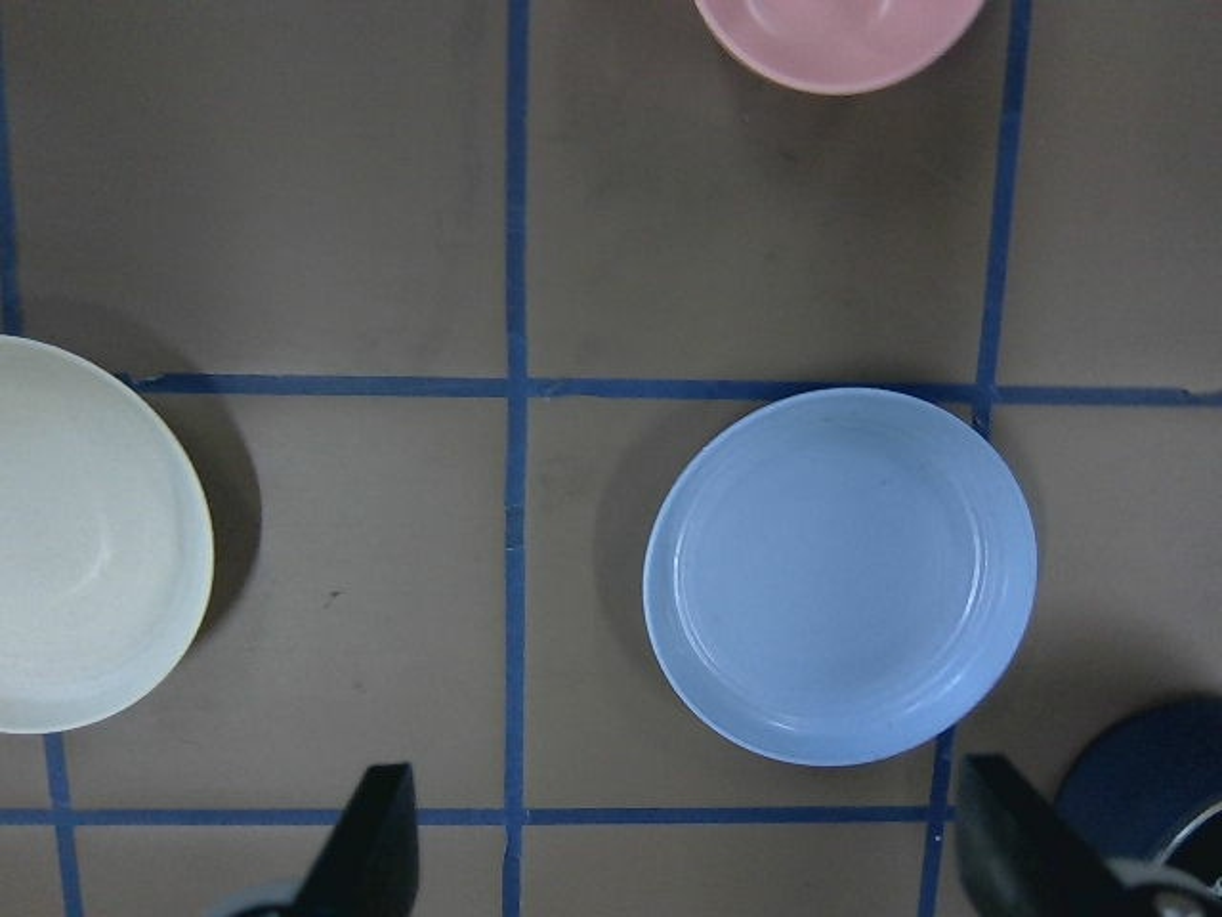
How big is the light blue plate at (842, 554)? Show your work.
True size ~ 20.0 cm
Edge pixels: (644, 576), (1035, 576)
Size in pixels = 1035 - 644 = 391 px
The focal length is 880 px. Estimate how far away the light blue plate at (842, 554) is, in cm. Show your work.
Distance from the camera = focal length * true size / size in pixels = 880 * 20.0 / 391 = 45.0 cm
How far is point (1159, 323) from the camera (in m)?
0.45
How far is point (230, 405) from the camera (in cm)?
44.3
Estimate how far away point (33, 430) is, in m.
0.44
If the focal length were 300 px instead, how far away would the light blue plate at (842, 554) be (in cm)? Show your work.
Distance from the camera = focal length * true size / size in pixels = 300 * 20.0 / 391 = 15.3 cm
